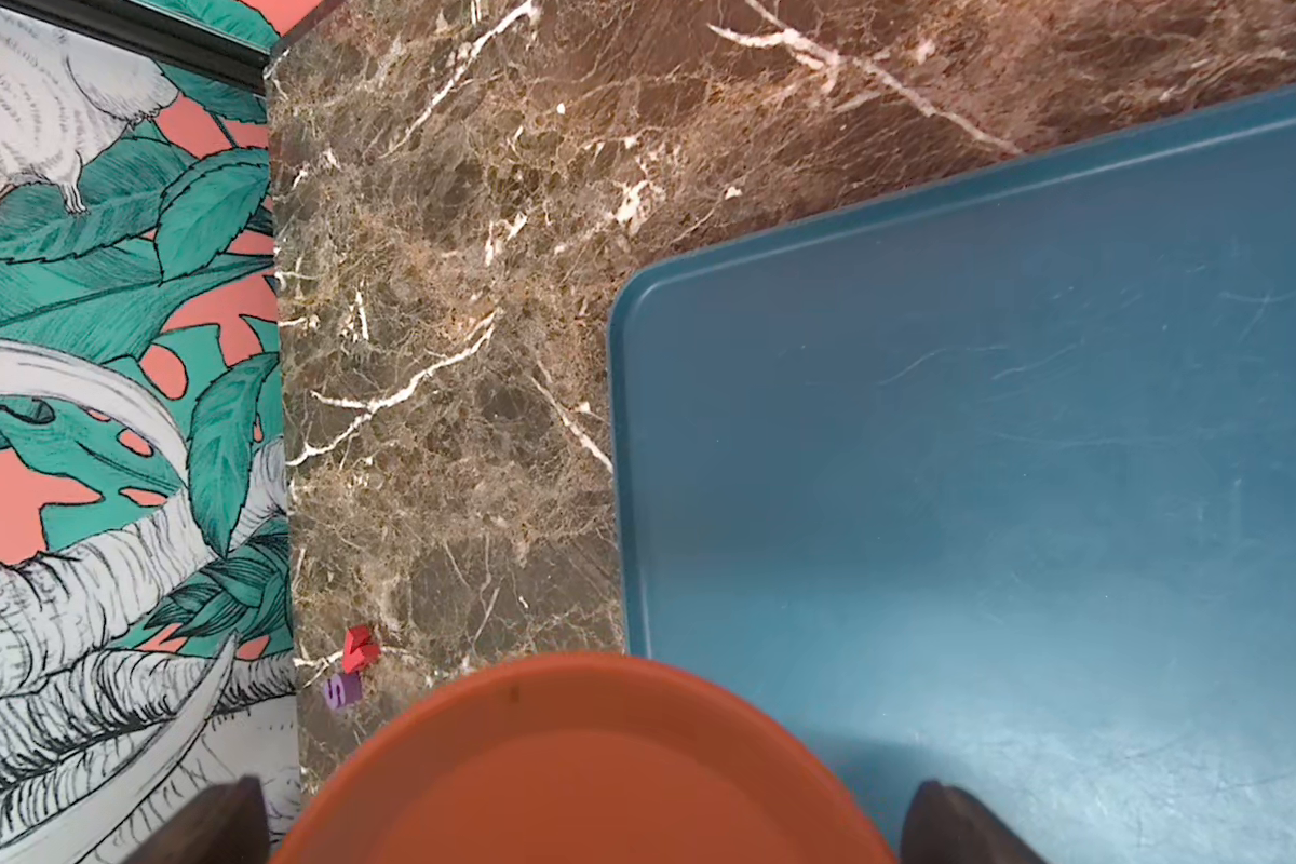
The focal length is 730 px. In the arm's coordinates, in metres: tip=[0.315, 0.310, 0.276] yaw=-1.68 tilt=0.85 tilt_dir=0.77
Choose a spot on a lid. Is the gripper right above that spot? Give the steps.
Lid: at (590, 859)
Where the gripper would land: (587, 806)
Offset right in the picture ≈ 0.013 m
Offset up in the picture ≈ 0.004 m
Picture right, in the arm's axes = (cos(yaw), sin(yaw)) = (cos(-1.68), sin(-1.68)) = (-0.109, -0.994)
Picture up, in the arm's axes = (-sin(yaw), cos(yaw)) = (0.994, -0.109)
Move = offset right * picture right + offset up * picture up = 0.013 * (-0.109, -0.994) + 0.004 * (0.994, -0.109) = (0.003, -0.013) m
Target = tip + move = (0.315, 0.310) + (0.003, -0.013) = (0.318, 0.297) m
Distance to move = sqrt(0.003^2 + (-0.013)^2) = 0.013 m
Lined up (within 0.02 m)? 0.013 < 0.02, so yes
